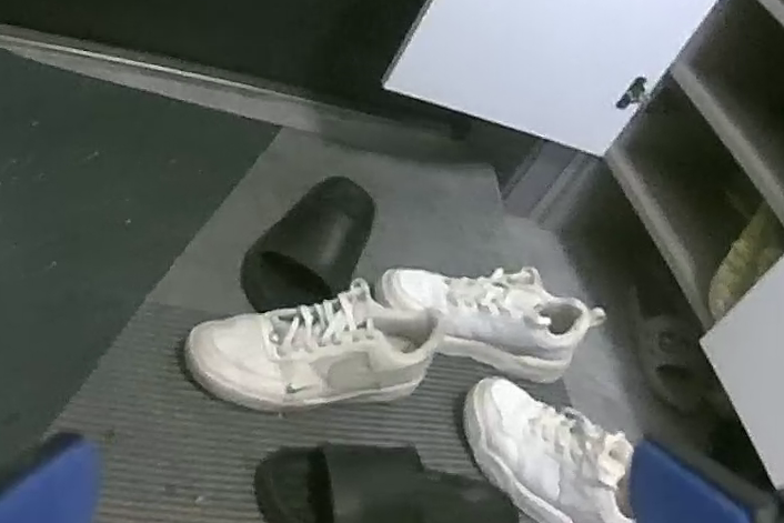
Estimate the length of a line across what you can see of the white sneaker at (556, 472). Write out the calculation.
Physical size: about 12.6 cm
Edge pixels: (524, 511), (596, 426)
Apparent size = sqrt((596 - 524)^2 + (511 - 426)^2) = 111 px
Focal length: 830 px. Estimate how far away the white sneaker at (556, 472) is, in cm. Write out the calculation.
Distance = focal length * physical size / apparent size = 830 * 12.6 / 111 = 94.2 cm
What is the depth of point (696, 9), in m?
1.072
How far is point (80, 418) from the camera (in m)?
0.744
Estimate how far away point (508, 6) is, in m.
1.027
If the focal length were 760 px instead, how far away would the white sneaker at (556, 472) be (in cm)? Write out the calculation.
Distance = focal length * physical size / apparent size = 760 * 12.6 / 111 = 86.3 cm
